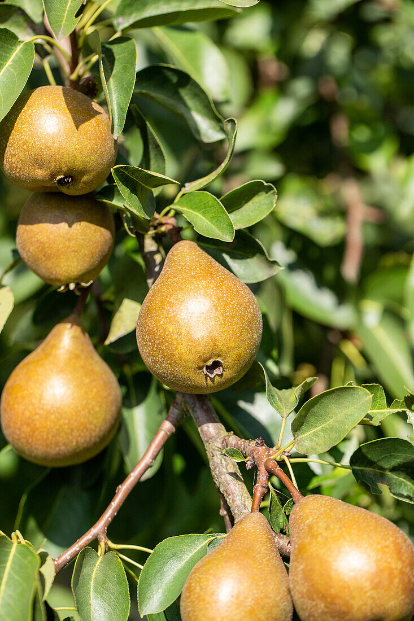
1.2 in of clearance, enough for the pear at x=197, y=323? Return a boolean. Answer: false
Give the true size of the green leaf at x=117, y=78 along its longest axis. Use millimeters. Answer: Approximately 55 mm.
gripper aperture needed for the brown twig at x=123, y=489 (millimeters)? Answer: Somewhere near 7 mm.
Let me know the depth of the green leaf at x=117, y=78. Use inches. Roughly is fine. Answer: 18 in from the camera.
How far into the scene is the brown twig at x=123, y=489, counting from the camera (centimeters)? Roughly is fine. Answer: Close to 46 cm.
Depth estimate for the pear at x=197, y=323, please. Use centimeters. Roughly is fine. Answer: Depth: 42 cm.
